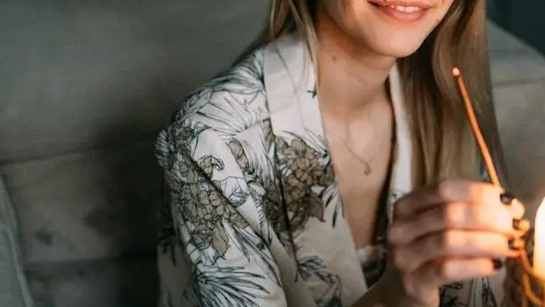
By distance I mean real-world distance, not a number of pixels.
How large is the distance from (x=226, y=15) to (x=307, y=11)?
21.3 inches

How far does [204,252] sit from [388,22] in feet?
1.00

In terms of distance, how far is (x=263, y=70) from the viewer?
113 centimetres

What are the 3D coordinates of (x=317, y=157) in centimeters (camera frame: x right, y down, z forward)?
(5, 0, 113)

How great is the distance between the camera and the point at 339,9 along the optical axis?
107cm

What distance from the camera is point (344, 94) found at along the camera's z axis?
118 cm

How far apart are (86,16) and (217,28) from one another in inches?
8.8

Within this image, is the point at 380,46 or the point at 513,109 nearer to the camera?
the point at 380,46

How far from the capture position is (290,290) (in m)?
1.14

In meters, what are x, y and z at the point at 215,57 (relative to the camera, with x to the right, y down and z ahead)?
(-0.09, -0.14, 1.52)

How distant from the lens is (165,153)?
3.57 feet

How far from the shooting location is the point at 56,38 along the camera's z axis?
156 centimetres

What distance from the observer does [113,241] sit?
4.65 feet

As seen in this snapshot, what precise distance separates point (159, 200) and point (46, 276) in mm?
260

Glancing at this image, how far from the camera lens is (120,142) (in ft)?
4.59

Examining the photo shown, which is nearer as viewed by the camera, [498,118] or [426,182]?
[426,182]

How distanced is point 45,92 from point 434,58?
1.85ft

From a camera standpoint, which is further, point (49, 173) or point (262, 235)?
point (49, 173)

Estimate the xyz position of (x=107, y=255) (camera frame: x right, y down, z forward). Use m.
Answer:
(-0.23, 0.14, 1.43)

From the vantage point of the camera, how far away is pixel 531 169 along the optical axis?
4.88 ft

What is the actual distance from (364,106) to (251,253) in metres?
0.26
